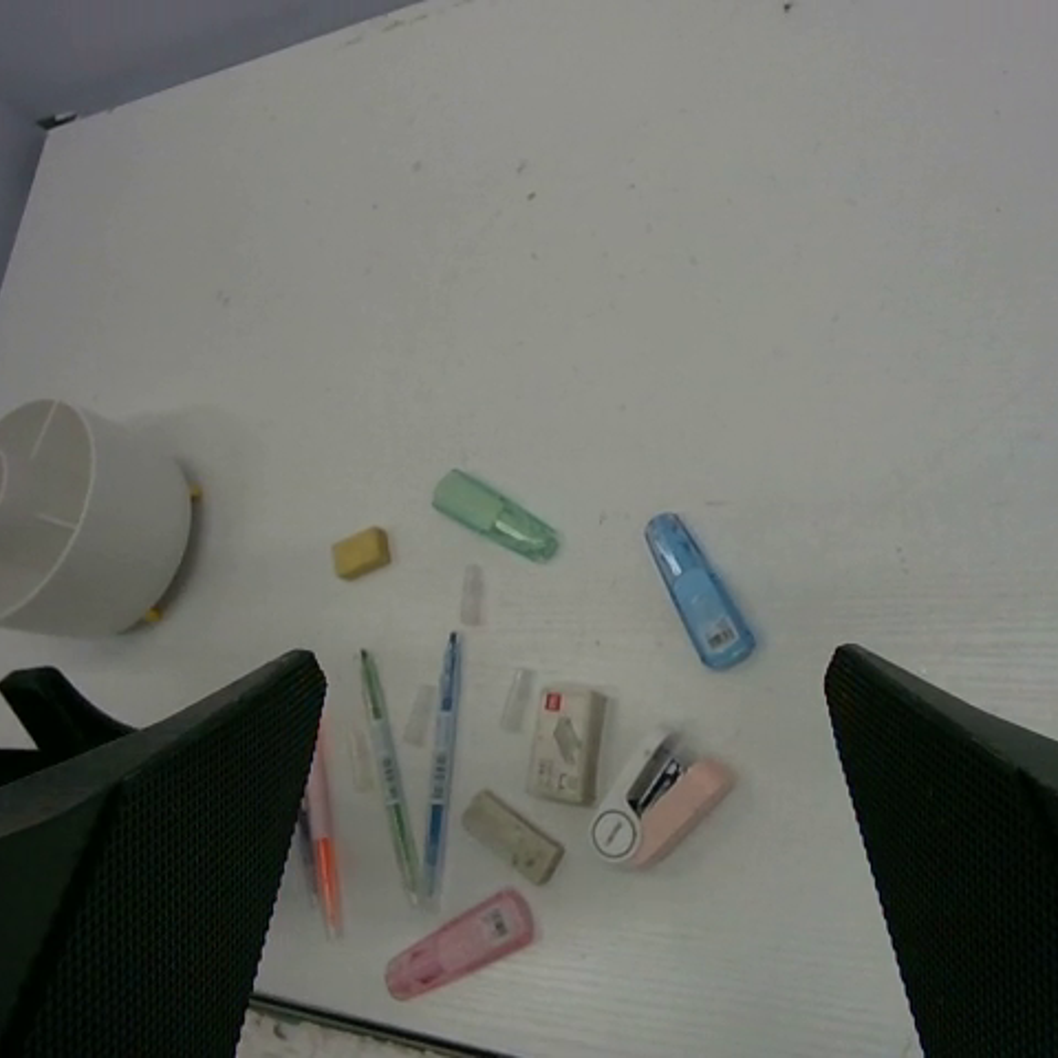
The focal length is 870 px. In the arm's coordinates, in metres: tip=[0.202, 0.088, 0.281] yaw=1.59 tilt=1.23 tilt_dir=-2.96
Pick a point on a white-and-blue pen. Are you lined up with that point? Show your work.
White-and-blue pen: pixel (448, 693)
Spot straight below the gripper: (843, 758)
Gap right in the image ≈ -0.205 m
Gap up in the image ≈ 0.041 m
Image right, in the arm's axes = (cos(yaw), sin(yaw)) = (cos(1.59), sin(1.59)) = (-0.019, 1.000)
Image up, in the arm's axes = (-sin(yaw), cos(yaw)) = (-1.000, -0.019)
Move = gap right × image right + gap up × image up = -0.205 × (-0.019, 1.000) + 0.041 × (-1.000, -0.019) = (-0.037, -0.206) m
Target = tip + move = (0.202, 0.088) + (-0.037, -0.206) = (0.165, -0.118) m
Length of the move = √((-0.037)² + (-0.206)²) = 0.209 m
Lined up (within 0.02 m)? 0.209 ≥ 0.02, so no
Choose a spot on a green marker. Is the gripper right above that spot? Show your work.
Green marker: pixel (391, 781)
Spot straight below the gripper: (843, 758)
Gap right in the image ≈ -0.240 m
Gap up in the image ≈ -0.004 m
Image right, in the arm's axes = (cos(yaw), sin(yaw)) = (cos(1.59), sin(1.59)) = (-0.019, 1.000)
Image up, in the arm's axes = (-sin(yaw), cos(yaw)) = (-1.000, -0.019)
Move = gap right × image right + gap up × image up = -0.240 × (-0.019, 1.000) + (-0.004) × (-1.000, -0.019) = (0.009, -0.240) m
Target = tip + move = (0.202, 0.088) + (0.009, -0.240) = (0.211, -0.152) m
Length of the move = √(0.009² + (-0.240)²) = 0.240 m
Lined up (within 0.02 m)? 0.240 ≥ 0.02, so no
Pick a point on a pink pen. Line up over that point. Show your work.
Pink pen: pixel (483, 935)
Spot straight below the gripper: (843, 758)
Gap right in the image ≈ -0.175 m
Gap up in the image ≈ -0.079 m
Image right, in the arm's axes = (cos(yaw), sin(yaw)) = (cos(1.59), sin(1.59)) = (-0.019, 1.000)
Image up, in the arm's axes = (-sin(yaw), cos(yaw)) = (-1.000, -0.019)
Move = gap right × image right + gap up × image up = -0.175 × (-0.019, 1.000) + (-0.079) × (-1.000, -0.019) = (0.082, -0.173) m
Target = tip + move = (0.202, 0.088) + (0.082, -0.173) = (0.284, -0.085) m
Length of the move = √(0.082² + (-0.173)²) = 0.191 m
Lined up already (within 0.02 m)? 0.191 ≥ 0.02, so no
